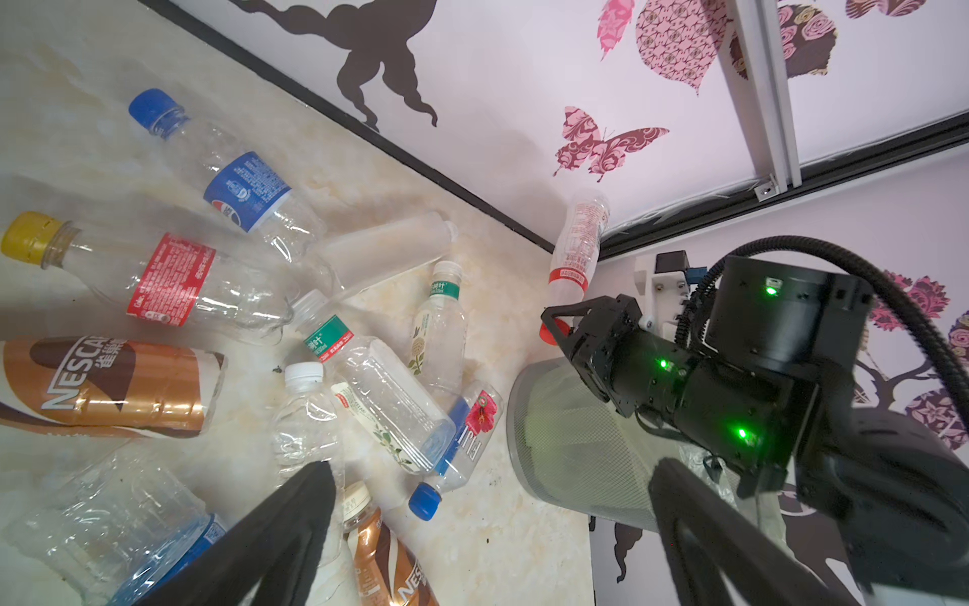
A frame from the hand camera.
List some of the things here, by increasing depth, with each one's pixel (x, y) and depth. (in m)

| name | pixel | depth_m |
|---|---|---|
| clear plastic bottle | [124, 525] | 0.200 |
| clear plastic bottle | [172, 281] | 0.237 |
| plastic bottle blue cap | [151, 104] | 0.263 |
| clear plastic bottle | [223, 167] | 0.279 |
| brown Nescafe bottle | [388, 573] | 0.309 |
| plastic bottle green label | [327, 341] | 0.323 |
| clear plastic bottle | [306, 430] | 0.329 |
| clear plastic bottle | [369, 380] | 0.330 |
| clear plastic bottle | [351, 263] | 0.348 |
| plastic bottle blue cap | [424, 502] | 0.363 |
| clear plastic bottle | [575, 254] | 0.393 |
| clear plastic bottle | [436, 358] | 0.402 |
| clear plastic bottle | [476, 413] | 0.425 |
| plastic bottle green label | [448, 288] | 0.449 |

